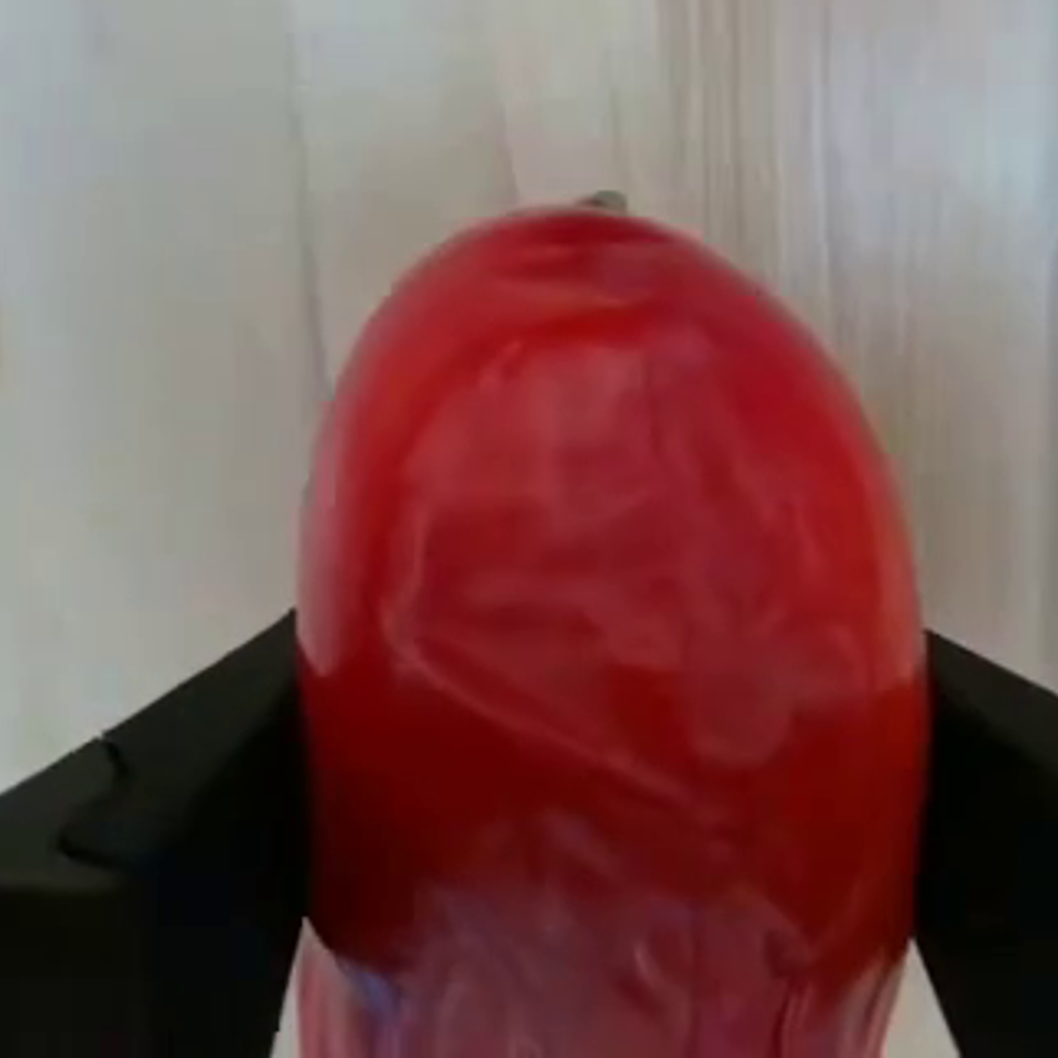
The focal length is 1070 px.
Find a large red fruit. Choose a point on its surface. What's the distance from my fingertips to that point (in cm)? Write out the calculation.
Where the fingertips would meet: pixel (600, 657), depth ~ 10.9 cm
Large red fruit: pixel (619, 711), depth ~ 7.4 cm
Forward = object depth - fingertip depth = 7.4 - 10.9 = -3.5 cm
Right of the fingertips ~ -0.2 cm
Down from the fingertips ~ -0.2 cm
Distance = sqrt(forward**2 + right**2 + down**2) = sqrt((-3.5)**2 + (-0.2)**2 + (-0.2)**2) = 3.5 cm
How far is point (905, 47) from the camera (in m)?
0.119
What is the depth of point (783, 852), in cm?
7.5
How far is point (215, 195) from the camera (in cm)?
12.9
